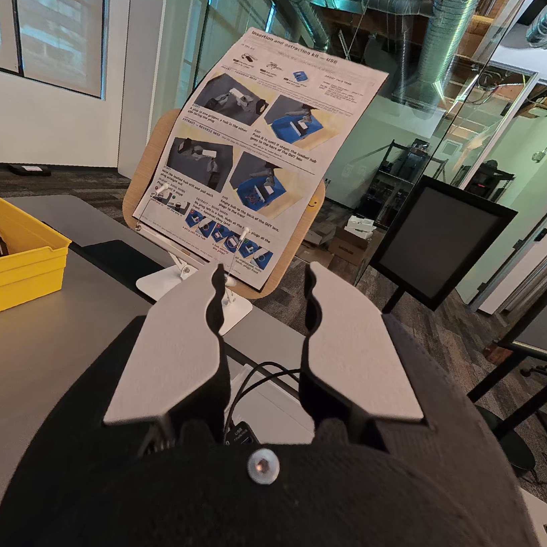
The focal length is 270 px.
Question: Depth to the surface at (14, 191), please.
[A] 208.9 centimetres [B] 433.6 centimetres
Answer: [A]

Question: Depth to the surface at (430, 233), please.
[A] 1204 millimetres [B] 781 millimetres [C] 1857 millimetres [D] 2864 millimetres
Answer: [B]

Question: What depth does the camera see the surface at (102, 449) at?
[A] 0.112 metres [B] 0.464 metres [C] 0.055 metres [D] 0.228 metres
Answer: [C]

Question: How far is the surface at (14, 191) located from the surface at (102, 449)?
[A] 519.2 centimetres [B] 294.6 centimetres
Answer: [B]

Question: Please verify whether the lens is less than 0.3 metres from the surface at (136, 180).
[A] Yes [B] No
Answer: [B]

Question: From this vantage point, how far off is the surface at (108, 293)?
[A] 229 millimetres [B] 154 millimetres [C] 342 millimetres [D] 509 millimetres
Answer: [D]

